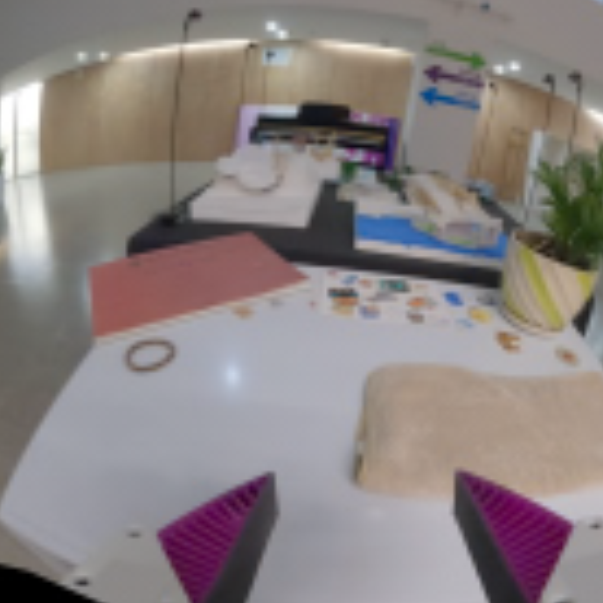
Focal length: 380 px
Prompt: Tell me how far it is between the spot at [395, 24] and the spot at [58, 225]. In metres, please. Round it.
Response: Looks like 4.0 metres.

Prompt: How much more distant from the viewpoint is the spot at [58, 225] than the spot at [465, 583], in metres? Round it.
Response: That's about 3.1 metres.

Prompt: Under 0.41 metres from the camera, the spot at [220, 229]? (Y/N)
Response: N

Prompt: Depth estimate for the spot at [395, 24], please. In metres, please. Round it.
Response: It's about 3.1 metres away.

Prompt: Give me the range from the camera to the spot at [517, 58]. In metres, please. Round it.
Response: Somewhere near 3.1 metres.

